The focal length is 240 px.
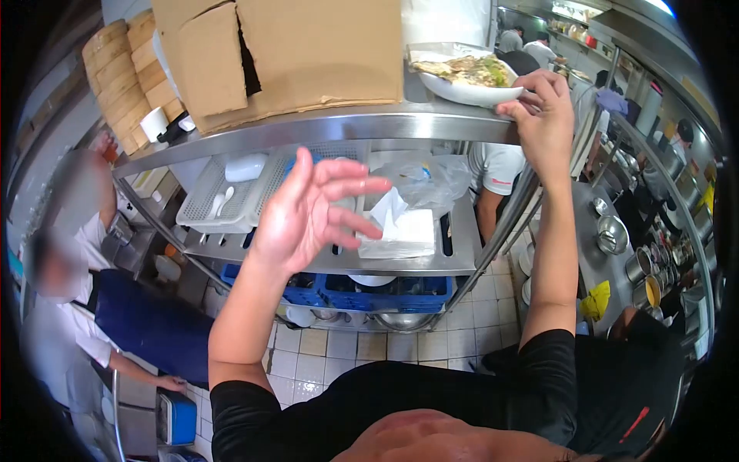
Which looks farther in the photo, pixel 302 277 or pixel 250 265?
pixel 302 277

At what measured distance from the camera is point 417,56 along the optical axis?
0.374m

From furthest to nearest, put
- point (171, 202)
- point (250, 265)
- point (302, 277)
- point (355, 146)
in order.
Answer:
point (171, 202) → point (302, 277) → point (355, 146) → point (250, 265)

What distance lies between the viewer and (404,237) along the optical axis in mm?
592

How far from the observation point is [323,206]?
0.255m

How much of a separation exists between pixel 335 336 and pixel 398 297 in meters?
0.858

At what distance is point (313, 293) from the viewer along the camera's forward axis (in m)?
0.891

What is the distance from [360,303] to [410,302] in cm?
20.4

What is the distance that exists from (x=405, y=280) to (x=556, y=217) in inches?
31.34

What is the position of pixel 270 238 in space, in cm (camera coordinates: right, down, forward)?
(-9.0, 1.8, 20.2)

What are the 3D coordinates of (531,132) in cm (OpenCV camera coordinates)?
(18.5, -10.0, 21.5)

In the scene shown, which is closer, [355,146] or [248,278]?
[248,278]

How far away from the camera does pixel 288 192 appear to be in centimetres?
19.9

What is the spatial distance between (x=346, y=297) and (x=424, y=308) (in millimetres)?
333

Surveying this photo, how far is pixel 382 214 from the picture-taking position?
559 mm

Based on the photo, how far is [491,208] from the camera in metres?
0.817

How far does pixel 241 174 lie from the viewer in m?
0.865

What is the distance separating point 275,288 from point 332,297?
710 millimetres

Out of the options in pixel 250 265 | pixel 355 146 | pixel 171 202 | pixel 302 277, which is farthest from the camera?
pixel 171 202

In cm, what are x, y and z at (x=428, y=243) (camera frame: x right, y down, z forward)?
(15.1, 6.4, 60.1)

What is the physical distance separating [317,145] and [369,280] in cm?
55.6

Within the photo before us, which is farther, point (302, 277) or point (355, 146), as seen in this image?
point (302, 277)

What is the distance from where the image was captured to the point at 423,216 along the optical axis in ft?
2.038
